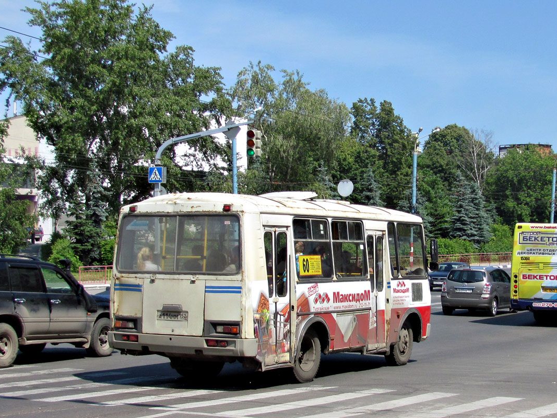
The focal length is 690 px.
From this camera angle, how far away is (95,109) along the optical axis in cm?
4323

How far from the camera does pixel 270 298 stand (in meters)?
9.63

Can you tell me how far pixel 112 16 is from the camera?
45012 mm

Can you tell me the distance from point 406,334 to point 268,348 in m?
4.67

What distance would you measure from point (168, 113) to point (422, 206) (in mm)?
28919

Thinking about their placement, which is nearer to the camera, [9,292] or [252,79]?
[9,292]

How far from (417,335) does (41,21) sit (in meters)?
38.8

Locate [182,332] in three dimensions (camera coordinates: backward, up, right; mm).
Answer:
(-9392, -1675, -1309)

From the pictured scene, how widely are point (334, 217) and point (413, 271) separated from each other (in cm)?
294

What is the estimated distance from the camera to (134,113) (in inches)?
1754

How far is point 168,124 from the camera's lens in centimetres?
4526

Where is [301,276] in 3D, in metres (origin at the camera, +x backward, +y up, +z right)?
(-10.34, -1.01, 0.35)

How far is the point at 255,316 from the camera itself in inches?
364

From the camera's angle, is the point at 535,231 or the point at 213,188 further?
the point at 213,188

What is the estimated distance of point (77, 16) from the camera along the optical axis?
43952 mm

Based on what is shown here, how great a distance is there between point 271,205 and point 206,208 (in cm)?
97

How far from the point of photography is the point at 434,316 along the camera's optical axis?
23.9m

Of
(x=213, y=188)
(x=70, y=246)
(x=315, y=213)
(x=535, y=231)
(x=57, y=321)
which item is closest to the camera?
(x=315, y=213)

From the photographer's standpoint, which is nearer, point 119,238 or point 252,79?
point 119,238

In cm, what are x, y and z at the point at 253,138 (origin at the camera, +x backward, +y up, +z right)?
(-1984, 204, -71)

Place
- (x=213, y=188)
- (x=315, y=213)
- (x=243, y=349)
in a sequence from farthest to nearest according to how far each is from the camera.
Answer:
(x=213, y=188)
(x=315, y=213)
(x=243, y=349)

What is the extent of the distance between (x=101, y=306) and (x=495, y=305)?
50.4ft

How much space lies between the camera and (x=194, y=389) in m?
9.99
